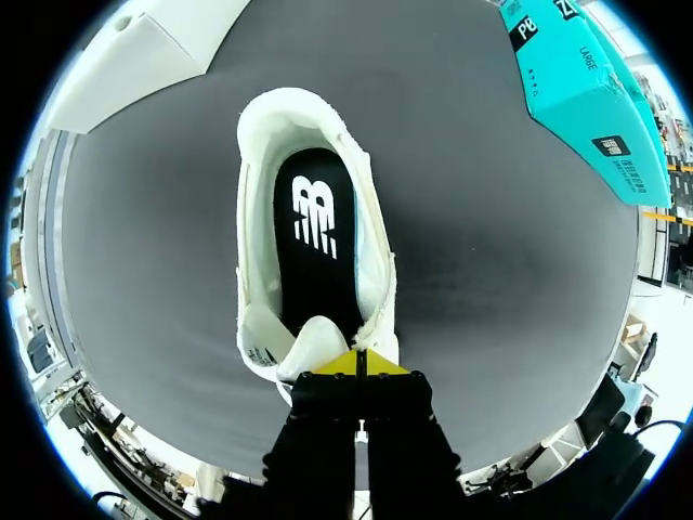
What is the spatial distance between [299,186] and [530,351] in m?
0.356

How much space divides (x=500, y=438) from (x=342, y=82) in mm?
618

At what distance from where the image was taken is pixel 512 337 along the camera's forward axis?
24.0cm

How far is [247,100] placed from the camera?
0.524 feet

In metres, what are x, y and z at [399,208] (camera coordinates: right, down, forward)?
(0.032, -0.052, 0.196)

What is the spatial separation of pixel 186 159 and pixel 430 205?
9.99 inches

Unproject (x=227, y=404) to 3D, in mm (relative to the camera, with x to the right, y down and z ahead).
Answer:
(-180, 184, 223)

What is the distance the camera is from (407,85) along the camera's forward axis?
0.171 meters

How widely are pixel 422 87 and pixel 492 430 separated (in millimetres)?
524

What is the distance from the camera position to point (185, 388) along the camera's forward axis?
21.4cm

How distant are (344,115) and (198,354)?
305mm

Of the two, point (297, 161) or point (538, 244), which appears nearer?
point (297, 161)

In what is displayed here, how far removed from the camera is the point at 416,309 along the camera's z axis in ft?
0.711

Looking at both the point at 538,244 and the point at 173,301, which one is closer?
the point at 173,301

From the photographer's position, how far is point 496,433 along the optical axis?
11.40 inches

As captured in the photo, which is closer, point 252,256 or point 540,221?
point 252,256

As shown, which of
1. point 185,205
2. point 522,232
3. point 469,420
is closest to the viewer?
point 185,205

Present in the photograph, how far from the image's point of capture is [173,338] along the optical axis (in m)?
0.200

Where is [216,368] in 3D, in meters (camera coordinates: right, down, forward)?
(-0.176, 0.122, 0.211)

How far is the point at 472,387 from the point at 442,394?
0.046 meters

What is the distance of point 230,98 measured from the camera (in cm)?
15.6

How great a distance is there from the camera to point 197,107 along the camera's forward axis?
0.152m

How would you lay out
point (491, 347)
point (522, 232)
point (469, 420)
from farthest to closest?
point (469, 420)
point (491, 347)
point (522, 232)
